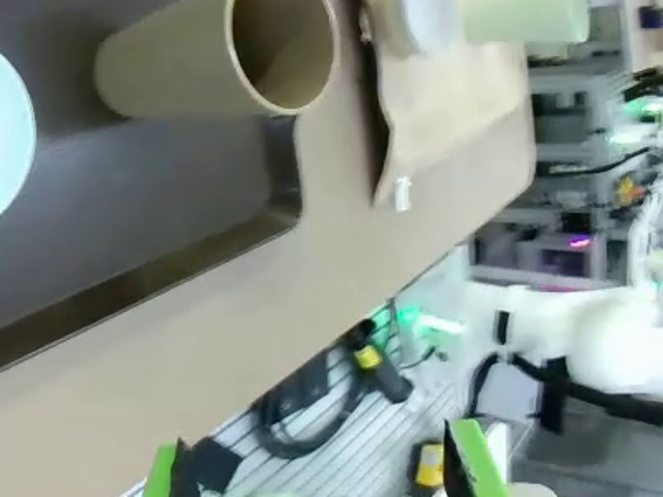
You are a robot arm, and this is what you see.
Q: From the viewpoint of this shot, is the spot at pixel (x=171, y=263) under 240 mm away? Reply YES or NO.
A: NO
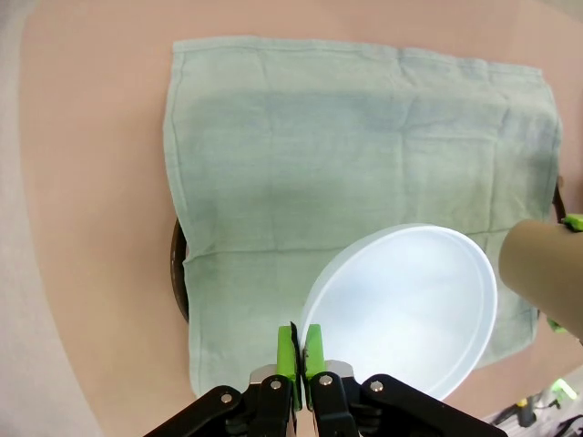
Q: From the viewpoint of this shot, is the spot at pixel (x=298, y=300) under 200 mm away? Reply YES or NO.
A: NO
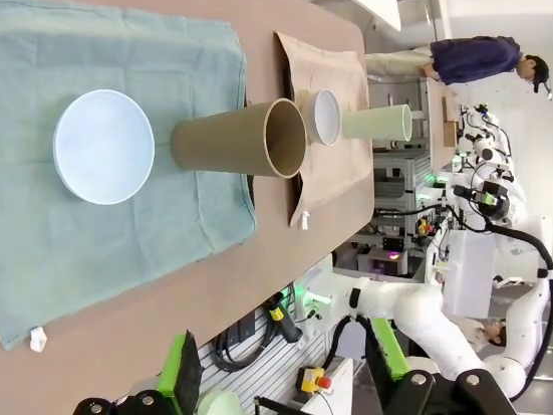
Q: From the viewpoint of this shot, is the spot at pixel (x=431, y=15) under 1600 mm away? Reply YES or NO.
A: NO
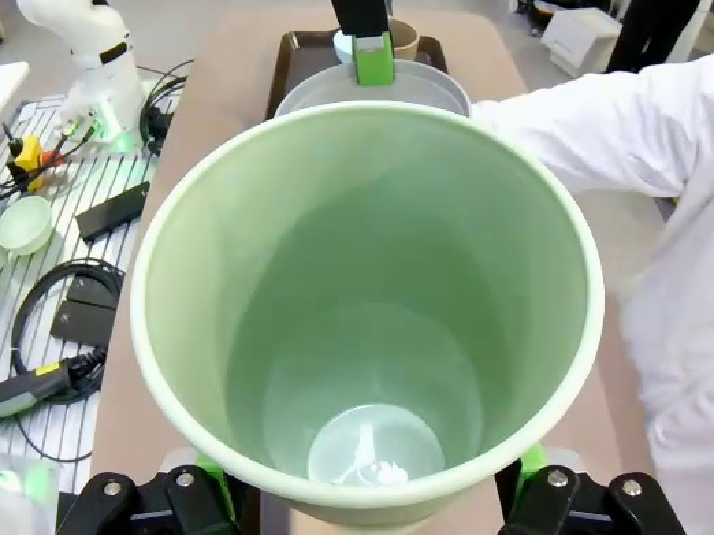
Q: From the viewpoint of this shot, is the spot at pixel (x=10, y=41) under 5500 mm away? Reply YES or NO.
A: YES
